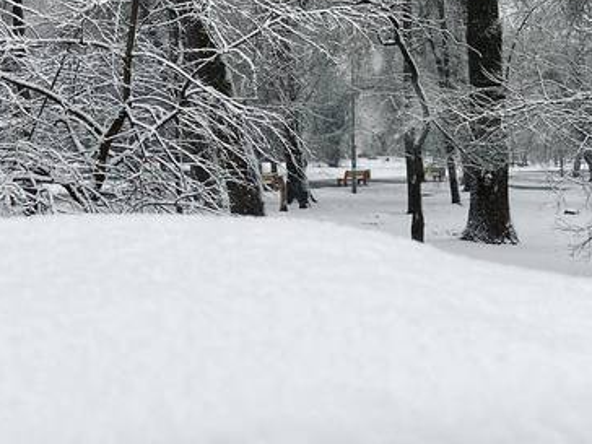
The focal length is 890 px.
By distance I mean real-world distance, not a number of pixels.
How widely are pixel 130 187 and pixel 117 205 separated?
221 mm

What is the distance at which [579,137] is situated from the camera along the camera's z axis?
27.4 feet

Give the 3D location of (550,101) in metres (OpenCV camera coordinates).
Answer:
(2.25, -1.08, 8.05)

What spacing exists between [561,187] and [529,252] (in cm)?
392

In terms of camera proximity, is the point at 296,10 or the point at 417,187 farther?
the point at 417,187

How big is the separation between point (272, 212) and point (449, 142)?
11.5m

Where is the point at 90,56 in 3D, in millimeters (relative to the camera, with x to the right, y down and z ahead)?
(-1403, -1131, 5875)

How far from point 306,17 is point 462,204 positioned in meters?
21.7

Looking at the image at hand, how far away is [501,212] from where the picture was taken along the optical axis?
13.5 meters

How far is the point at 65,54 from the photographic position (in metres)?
5.73

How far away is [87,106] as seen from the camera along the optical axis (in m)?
6.07

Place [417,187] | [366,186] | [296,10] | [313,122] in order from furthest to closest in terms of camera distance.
[366,186] → [313,122] → [417,187] → [296,10]

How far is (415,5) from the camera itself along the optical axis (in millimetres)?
16051

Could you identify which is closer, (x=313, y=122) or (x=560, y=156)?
(x=560, y=156)

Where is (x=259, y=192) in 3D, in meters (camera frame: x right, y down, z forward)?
(-0.33, -0.27, 7.94)

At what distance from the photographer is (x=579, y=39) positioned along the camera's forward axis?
11848 millimetres

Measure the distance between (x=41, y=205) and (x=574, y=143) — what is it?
16.8 ft

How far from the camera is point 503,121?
8.82 metres

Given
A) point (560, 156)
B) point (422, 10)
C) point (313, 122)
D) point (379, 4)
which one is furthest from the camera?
point (313, 122)

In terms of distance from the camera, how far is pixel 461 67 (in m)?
19.3

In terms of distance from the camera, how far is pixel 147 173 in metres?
5.95

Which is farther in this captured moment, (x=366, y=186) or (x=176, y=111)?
(x=366, y=186)

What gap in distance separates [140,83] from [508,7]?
1380cm
